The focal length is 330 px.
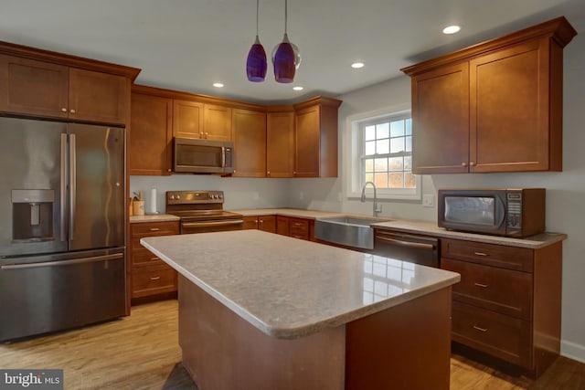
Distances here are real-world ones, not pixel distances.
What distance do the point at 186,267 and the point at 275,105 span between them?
3.56 meters

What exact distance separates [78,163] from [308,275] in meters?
2.49

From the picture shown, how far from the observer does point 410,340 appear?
1219 mm

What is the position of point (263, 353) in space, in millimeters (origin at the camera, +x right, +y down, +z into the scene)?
(-110, 604, 1277)

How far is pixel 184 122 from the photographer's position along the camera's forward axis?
13.0 feet

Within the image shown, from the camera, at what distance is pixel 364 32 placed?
2.48 m

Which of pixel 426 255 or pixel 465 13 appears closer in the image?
pixel 465 13

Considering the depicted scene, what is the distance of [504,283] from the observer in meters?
2.23

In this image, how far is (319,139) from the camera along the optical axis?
4.10 meters

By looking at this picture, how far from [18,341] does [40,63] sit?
2.25 metres

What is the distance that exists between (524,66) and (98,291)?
3.84 meters

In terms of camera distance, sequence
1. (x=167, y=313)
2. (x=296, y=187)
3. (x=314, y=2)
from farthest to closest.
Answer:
(x=296, y=187) → (x=167, y=313) → (x=314, y=2)

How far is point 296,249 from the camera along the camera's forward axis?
1860mm

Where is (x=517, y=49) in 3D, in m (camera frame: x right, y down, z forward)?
(1.58, -1.02, 2.35)

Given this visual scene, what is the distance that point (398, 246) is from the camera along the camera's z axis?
282 centimetres

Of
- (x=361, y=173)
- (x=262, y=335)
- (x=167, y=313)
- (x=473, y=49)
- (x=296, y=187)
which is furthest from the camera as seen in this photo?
(x=296, y=187)

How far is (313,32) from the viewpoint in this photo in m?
2.48

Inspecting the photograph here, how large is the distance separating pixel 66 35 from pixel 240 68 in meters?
1.42

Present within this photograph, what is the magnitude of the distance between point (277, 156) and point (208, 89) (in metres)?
1.23

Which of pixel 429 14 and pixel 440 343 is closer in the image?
pixel 440 343

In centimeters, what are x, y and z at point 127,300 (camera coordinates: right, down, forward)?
(-156, 100, 315)

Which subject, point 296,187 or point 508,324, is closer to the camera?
point 508,324

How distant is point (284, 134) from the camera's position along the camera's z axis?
454 centimetres
